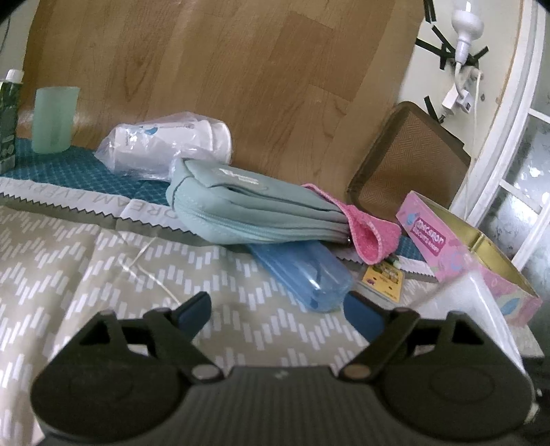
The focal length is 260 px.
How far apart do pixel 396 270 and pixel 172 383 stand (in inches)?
11.28

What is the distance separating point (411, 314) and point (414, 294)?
0.720 ft

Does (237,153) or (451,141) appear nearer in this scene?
(237,153)

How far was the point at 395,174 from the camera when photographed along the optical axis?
517 millimetres

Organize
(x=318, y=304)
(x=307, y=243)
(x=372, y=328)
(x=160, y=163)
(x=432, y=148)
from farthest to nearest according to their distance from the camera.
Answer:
(x=432, y=148) → (x=160, y=163) → (x=307, y=243) → (x=318, y=304) → (x=372, y=328)

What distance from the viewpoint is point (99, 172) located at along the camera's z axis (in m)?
0.249

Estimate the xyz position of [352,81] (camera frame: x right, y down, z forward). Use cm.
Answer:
(13.2, -28.2, 39.9)

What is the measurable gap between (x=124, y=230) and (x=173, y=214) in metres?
0.057

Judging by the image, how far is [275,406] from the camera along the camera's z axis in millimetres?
46

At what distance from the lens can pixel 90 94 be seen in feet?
0.993

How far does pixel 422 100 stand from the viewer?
45.1 cm

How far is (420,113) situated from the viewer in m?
0.451

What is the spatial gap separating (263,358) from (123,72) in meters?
0.459

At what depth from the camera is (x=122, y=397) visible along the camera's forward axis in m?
0.043

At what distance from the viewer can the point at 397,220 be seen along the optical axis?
1.745ft

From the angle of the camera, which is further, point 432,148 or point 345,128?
point 432,148

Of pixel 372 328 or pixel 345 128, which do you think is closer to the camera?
pixel 372 328

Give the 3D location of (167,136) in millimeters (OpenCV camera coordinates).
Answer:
(-135, -117, 269)

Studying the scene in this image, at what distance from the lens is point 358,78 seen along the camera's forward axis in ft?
1.301

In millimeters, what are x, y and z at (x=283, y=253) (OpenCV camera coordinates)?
(2, 15, 207)

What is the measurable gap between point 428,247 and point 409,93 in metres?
0.330

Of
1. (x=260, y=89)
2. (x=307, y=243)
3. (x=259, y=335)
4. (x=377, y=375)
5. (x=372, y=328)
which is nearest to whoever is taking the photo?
(x=377, y=375)

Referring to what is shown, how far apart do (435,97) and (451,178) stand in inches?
8.94
